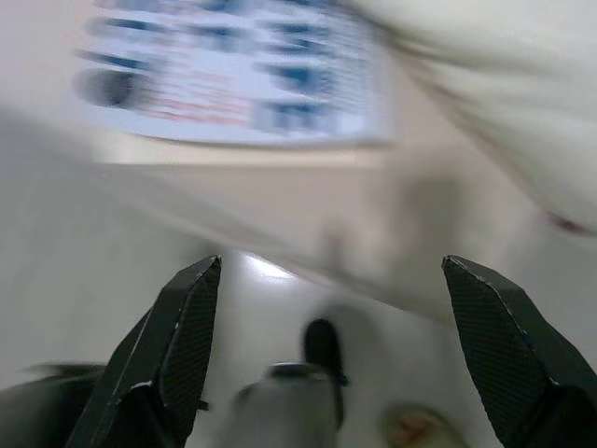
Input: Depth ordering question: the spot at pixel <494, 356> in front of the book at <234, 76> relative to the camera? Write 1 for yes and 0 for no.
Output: 1
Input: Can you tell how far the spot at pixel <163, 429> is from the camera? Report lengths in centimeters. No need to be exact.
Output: 7 cm
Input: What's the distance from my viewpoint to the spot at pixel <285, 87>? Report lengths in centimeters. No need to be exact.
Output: 22 cm
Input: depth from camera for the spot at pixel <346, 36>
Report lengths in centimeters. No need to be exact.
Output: 22 cm
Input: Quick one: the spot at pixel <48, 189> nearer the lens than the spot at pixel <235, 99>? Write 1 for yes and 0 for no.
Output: 0
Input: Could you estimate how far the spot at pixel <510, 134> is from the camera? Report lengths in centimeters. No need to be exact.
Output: 24 cm
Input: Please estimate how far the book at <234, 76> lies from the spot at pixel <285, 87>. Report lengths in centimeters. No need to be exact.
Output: 3 cm
